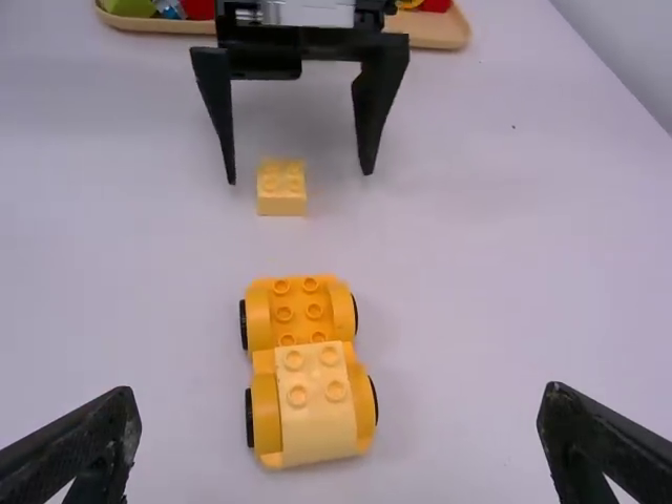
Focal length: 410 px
- TCP approach distance the car near column 305, row 311: 11.3 centimetres
- hand lateral shift for the car near column 305, row 311: 1.8 centimetres to the left
